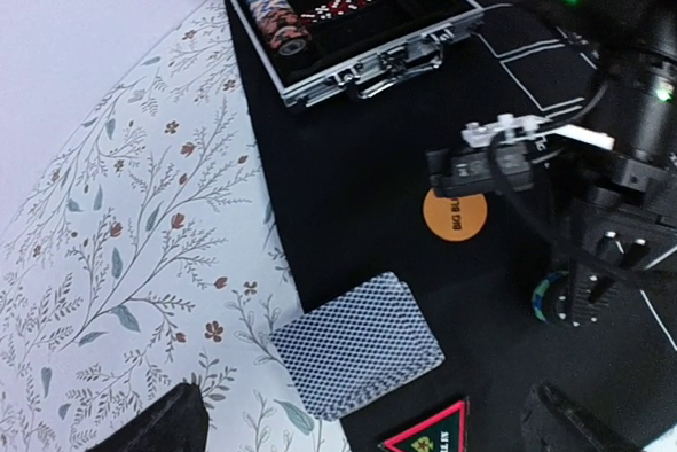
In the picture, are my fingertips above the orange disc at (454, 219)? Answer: no
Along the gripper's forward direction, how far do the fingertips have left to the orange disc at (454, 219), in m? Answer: about 0.19 metres
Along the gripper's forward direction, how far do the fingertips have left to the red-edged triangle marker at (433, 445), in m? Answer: about 0.08 metres
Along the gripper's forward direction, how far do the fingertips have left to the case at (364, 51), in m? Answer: about 0.28 metres
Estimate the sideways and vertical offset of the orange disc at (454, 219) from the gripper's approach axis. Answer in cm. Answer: 7 centimetres right / 4 centimetres down
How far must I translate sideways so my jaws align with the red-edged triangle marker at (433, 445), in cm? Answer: 5 centimetres right
